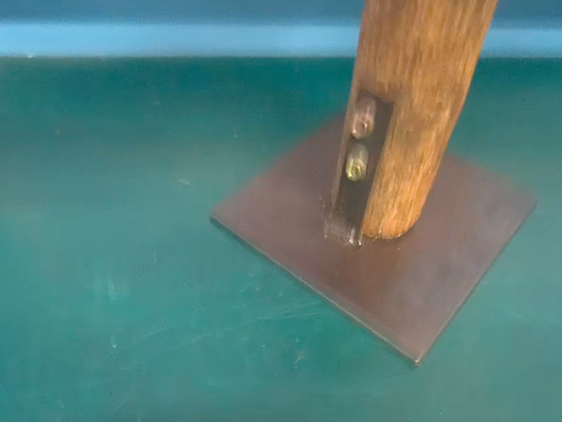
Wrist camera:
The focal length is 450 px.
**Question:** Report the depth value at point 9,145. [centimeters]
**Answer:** 30.6 centimeters or so.

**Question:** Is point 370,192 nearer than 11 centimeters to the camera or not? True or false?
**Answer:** False

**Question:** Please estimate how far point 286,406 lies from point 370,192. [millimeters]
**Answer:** Estimated: 104 millimeters.

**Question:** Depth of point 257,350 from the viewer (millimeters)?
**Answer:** Approximately 203 millimeters.

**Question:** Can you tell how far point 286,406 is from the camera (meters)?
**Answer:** Roughly 0.186 meters.

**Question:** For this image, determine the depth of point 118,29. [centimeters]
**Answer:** I'd say 38.9 centimeters.

